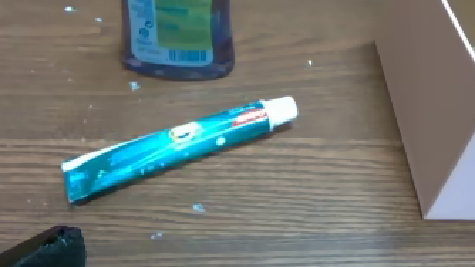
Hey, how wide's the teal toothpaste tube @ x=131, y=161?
2.2 centimeters
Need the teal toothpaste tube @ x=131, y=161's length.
14.6 centimeters
